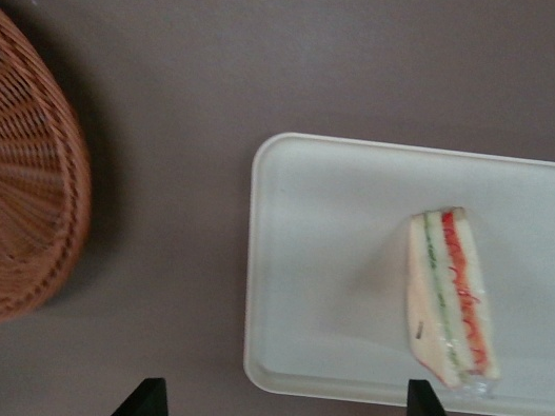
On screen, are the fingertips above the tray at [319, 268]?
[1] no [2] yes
1
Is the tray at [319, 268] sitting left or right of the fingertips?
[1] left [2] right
2
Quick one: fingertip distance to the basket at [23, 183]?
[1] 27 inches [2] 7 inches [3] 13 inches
3
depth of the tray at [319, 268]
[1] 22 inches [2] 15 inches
2
